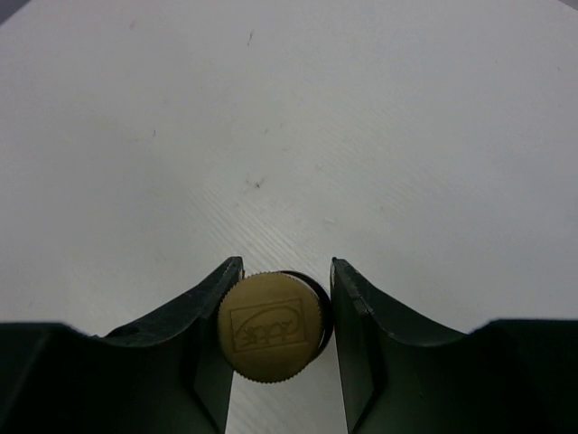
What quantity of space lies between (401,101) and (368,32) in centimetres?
6.8

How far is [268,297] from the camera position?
0.281 feet

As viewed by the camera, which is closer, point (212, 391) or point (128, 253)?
point (212, 391)

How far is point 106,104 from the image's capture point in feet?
0.935

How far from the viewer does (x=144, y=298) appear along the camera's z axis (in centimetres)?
24.5

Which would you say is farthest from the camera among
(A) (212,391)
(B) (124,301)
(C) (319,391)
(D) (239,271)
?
(B) (124,301)

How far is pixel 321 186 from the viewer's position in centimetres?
25.8

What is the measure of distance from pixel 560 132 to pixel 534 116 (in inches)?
0.84

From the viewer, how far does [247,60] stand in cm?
28.8

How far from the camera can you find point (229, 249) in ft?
0.821

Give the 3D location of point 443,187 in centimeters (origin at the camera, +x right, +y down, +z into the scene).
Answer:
(11.3, -2.0, 25.3)

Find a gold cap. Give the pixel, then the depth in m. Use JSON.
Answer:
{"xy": [273, 328], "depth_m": 0.084}

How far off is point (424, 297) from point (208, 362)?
0.624 feet

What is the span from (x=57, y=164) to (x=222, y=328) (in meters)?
0.258

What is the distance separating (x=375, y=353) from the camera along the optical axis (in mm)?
63

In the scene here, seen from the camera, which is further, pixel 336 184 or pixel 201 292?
pixel 336 184

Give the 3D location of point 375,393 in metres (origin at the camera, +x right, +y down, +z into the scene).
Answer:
(0.016, 0.032, 0.063)

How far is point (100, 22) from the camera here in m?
0.306
